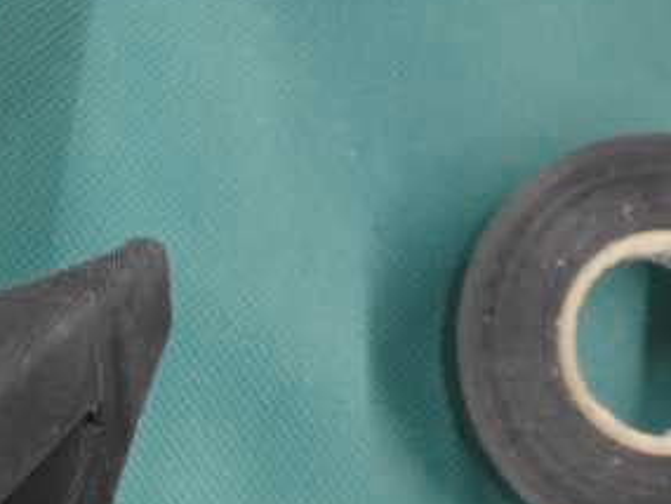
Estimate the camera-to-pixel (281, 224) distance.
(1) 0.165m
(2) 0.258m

2

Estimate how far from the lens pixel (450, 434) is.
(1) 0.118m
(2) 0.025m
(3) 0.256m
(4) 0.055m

3

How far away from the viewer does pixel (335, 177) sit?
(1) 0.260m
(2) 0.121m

1

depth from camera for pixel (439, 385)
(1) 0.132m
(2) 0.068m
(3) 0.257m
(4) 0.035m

3

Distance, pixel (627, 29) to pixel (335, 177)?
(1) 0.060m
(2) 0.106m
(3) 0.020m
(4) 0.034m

1

